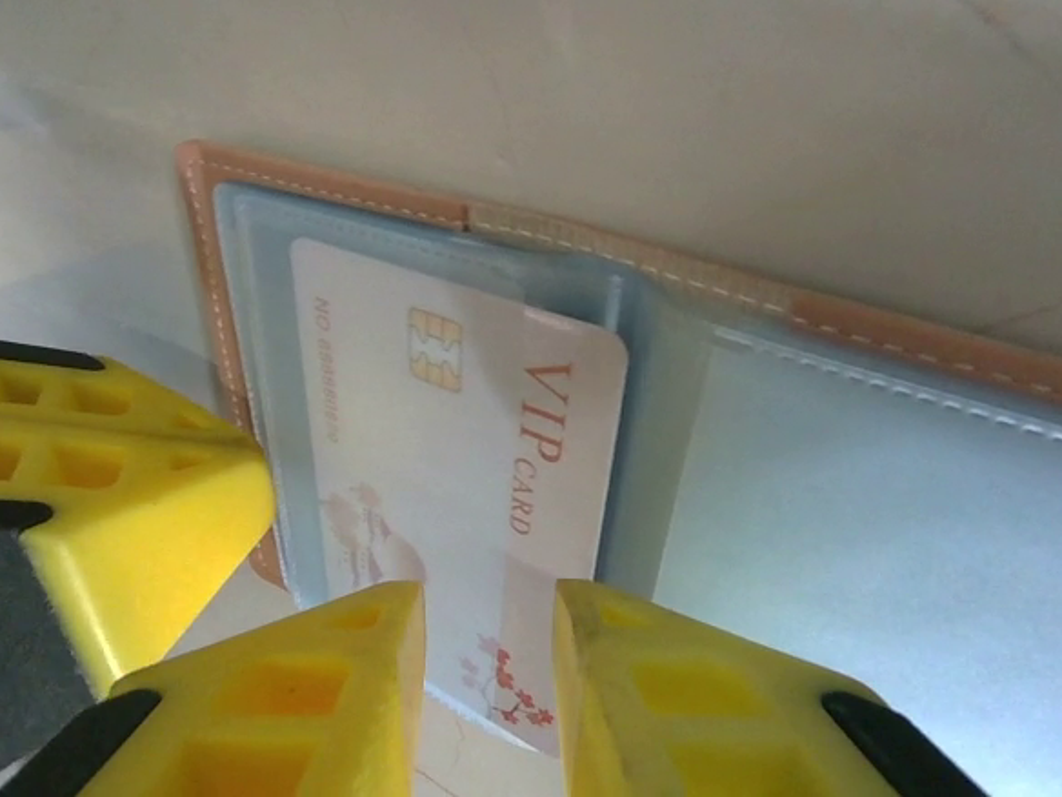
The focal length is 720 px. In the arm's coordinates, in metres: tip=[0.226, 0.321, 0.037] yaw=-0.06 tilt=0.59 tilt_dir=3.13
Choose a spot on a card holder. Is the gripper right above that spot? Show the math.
Card holder: pixel (340, 193)
Spot straight below the gripper: (547, 549)
Gap right in the picture ≈ -0.041 m
Gap up in the picture ≈ 0.046 m
Picture right, in the arm's axes = (cos(yaw), sin(yaw)) = (cos(-0.06), sin(-0.06)) = (0.998, -0.060)
Picture up, in the arm's axes = (-sin(yaw), cos(yaw)) = (0.060, 0.998)
Move = gap right * picture right + gap up * picture up = -0.041 * (0.998, -0.060) + 0.046 * (0.060, 0.998) = (-0.038, 0.048) m
New position = tip + move = (0.226, 0.321) + (-0.038, 0.048) = (0.188, 0.369) m
Length of the move = sqrt((-0.038)^2 + 0.048^2) = 0.061 m
Lined up (within 0.02 m)? 0.061 >= 0.02, so no
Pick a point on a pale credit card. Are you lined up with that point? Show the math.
Pale credit card: pixel (450, 452)
Spot straight below the gripper: (547, 549)
Gap right in the picture ≈ -0.018 m
Gap up in the picture ≈ 0.011 m
Picture right, in the arm's axes = (cos(yaw), sin(yaw)) = (cos(-0.06), sin(-0.06)) = (0.998, -0.060)
Picture up, in the arm's axes = (-sin(yaw), cos(yaw)) = (0.060, 0.998)
Move = gap right * picture right + gap up * picture up = -0.018 * (0.998, -0.060) + 0.011 * (0.060, 0.998) = (-0.017, 0.012) m
New position = tip + move = (0.226, 0.321) + (-0.017, 0.012) = (0.209, 0.333) m
Length of the move = sqrt((-0.017)^2 + 0.012^2) = 0.021 m
Lined up (within 0.02 m)? 0.021 >= 0.02, so no
